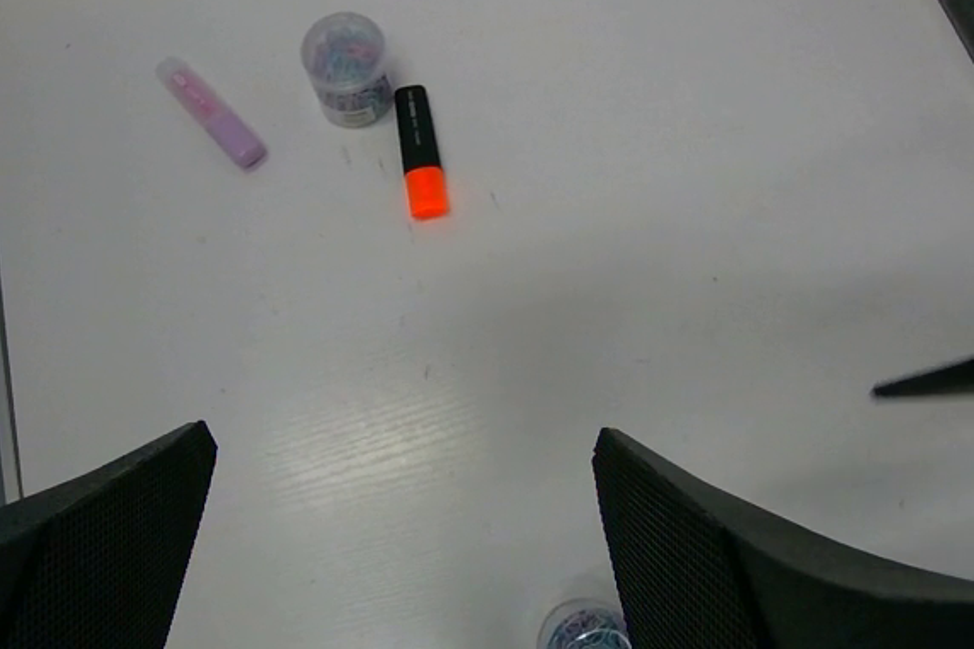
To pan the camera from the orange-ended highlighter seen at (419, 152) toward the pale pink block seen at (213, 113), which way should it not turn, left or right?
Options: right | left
right
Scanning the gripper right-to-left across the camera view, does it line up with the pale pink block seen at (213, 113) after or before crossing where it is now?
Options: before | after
after
